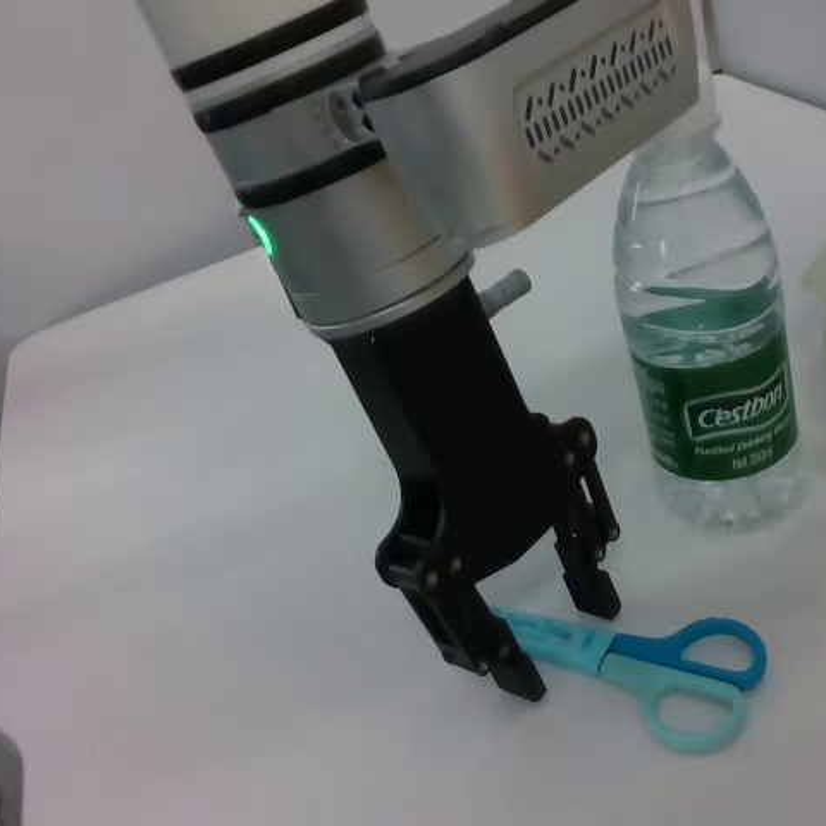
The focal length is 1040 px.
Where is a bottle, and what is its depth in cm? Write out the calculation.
Pixel: (697, 274)
Opposite edges: (625, 328), (781, 306)
Size in pixels = sqrt((781 - 625)**2 + (328 - 306)**2) = 158 px
True size ~ 5.6 cm
Depth = focal length * true size / size in pixels = 1040 * 5.6 / 158 = 36.9 cm
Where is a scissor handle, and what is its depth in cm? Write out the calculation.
Pixel: (647, 680)
Opposite edges: (660, 741), (678, 671)
Size in pixels = sqrt((678 - 660)**2 + (741 - 671)**2) = 72 px
True size ~ 2.5 cm
Depth = focal length * true size / size in pixels = 1040 * 2.5 / 72 = 36.1 cm
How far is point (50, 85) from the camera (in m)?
0.712
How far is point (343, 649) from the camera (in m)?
0.418
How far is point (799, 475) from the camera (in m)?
0.423
